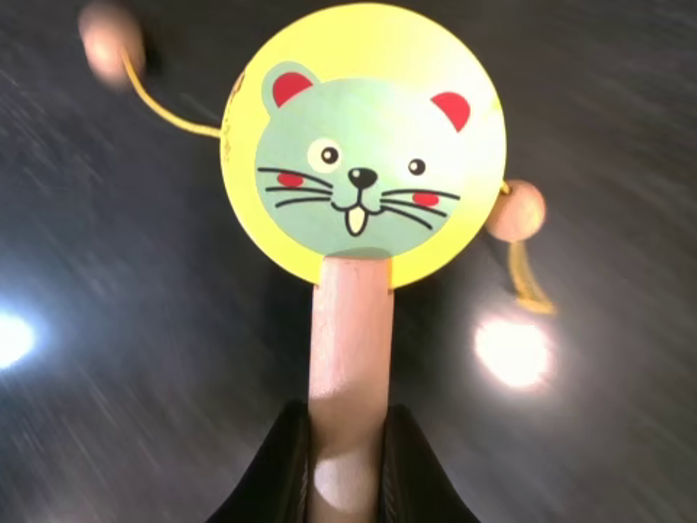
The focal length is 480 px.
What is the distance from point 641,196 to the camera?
108mm

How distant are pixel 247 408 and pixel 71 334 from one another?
48mm

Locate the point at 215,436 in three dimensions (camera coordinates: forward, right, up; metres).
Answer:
(0.122, -0.034, -0.045)

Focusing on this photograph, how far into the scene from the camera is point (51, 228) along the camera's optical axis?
0.12m

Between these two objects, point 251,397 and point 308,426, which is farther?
point 251,397

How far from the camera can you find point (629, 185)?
0.355ft

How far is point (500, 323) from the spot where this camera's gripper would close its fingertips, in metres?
0.04

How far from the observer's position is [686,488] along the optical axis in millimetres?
121

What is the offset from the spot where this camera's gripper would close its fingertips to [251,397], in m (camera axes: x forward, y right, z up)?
(0.020, -0.024, -0.003)

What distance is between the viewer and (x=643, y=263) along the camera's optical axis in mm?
111

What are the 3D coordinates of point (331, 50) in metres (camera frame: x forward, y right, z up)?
(0.070, -0.002, 0.031)

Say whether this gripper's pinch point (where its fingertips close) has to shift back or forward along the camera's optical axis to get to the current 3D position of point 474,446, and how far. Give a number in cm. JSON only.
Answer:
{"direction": "forward", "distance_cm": 2.1}

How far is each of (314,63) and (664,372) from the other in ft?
0.36

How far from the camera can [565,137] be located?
10.7 centimetres

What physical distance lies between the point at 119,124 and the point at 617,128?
0.11 meters

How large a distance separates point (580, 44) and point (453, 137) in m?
0.06

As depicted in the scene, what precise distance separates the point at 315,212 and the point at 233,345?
0.190 feet

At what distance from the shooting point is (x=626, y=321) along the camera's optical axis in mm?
113

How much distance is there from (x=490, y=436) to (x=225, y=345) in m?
0.07

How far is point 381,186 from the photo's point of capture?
7.2 cm

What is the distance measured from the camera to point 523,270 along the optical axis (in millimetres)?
112

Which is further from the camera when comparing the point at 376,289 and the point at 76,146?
the point at 76,146

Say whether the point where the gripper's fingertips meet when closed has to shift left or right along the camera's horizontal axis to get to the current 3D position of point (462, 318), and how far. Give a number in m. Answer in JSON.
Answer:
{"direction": "right", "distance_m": 0.028}

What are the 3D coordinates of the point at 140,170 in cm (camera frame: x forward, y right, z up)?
(11.2, -4.9, 2.2)
